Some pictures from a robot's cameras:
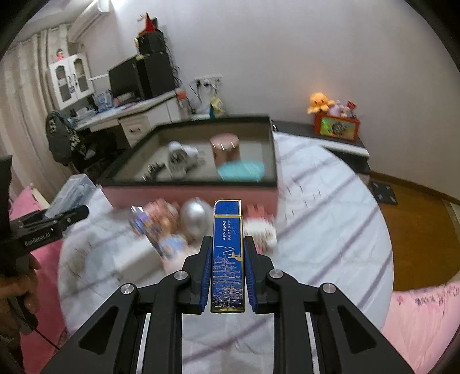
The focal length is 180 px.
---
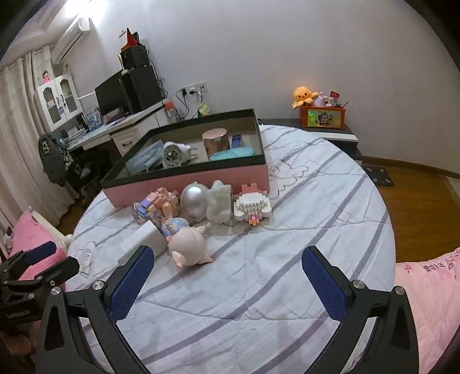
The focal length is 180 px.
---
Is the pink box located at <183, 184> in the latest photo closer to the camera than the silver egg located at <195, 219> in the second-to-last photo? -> Nope
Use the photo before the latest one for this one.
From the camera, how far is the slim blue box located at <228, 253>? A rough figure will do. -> 4 inches
